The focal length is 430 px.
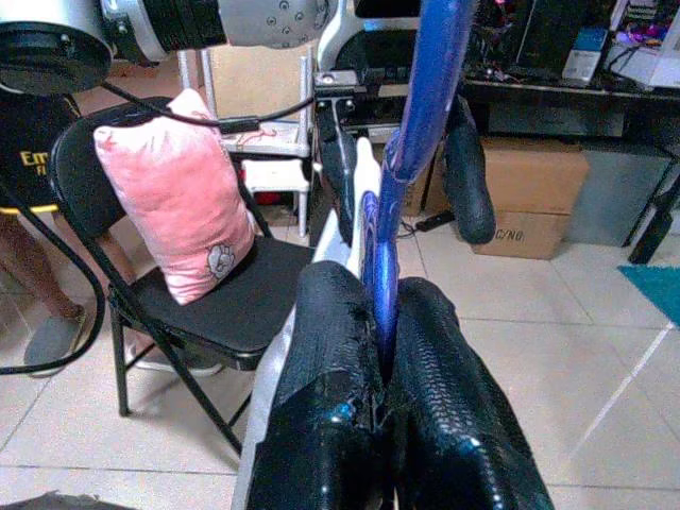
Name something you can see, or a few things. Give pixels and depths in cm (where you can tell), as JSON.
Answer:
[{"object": "pink cushion", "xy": [175, 191], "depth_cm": 82.5}, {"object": "hanger", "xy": [409, 159]}]

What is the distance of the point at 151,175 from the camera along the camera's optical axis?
0.80 metres

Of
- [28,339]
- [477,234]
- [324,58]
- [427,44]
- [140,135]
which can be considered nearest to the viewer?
[427,44]

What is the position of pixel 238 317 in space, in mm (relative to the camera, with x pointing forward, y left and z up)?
(863, 205, -132)

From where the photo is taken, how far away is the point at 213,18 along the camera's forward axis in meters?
0.26

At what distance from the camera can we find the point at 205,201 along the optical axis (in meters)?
0.86

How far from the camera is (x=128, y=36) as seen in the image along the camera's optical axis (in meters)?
0.26

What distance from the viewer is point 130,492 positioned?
912 millimetres

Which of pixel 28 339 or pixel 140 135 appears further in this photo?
pixel 28 339

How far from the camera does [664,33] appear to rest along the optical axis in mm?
1371

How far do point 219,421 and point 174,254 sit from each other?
38.5cm

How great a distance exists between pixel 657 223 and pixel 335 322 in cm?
185.3

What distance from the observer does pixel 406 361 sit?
0.224ft

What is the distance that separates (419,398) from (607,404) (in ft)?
4.28

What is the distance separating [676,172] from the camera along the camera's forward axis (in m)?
1.53

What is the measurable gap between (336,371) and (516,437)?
27 millimetres

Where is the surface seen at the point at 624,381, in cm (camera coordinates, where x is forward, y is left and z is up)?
(116.7, -78.1, -35.6)

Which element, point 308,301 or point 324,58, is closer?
point 308,301
